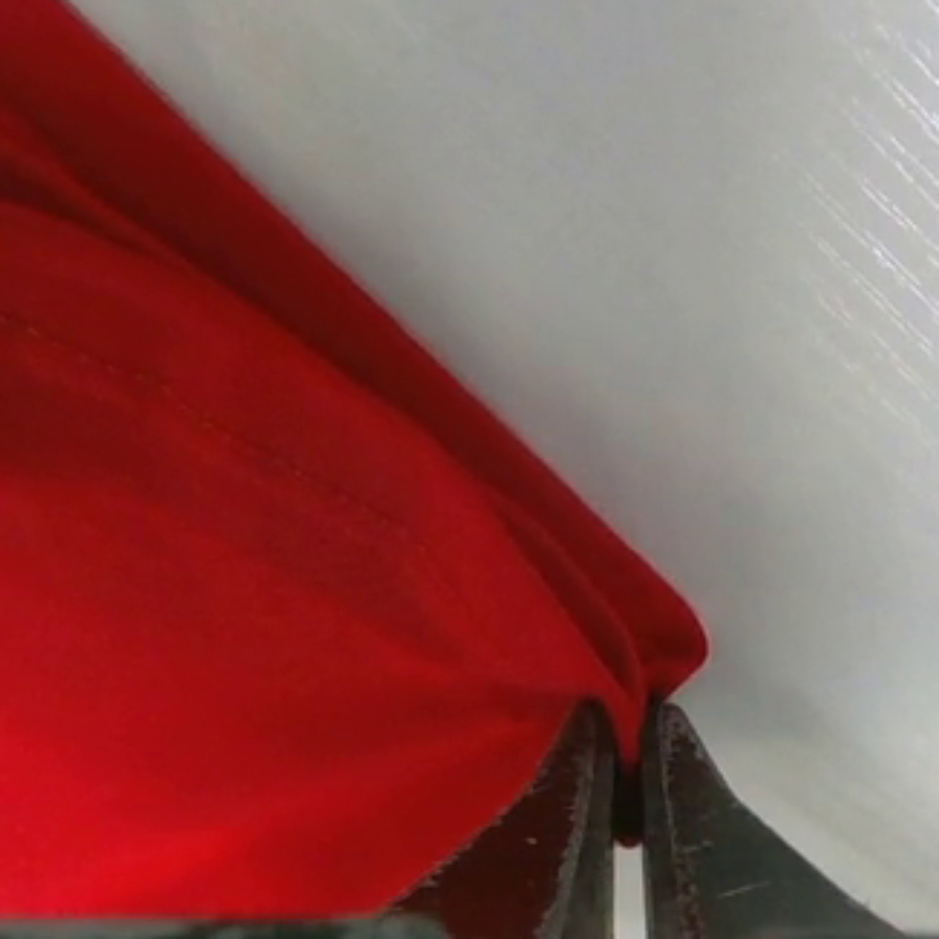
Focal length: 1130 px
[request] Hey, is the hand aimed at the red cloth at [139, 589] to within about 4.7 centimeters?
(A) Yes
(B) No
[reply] B
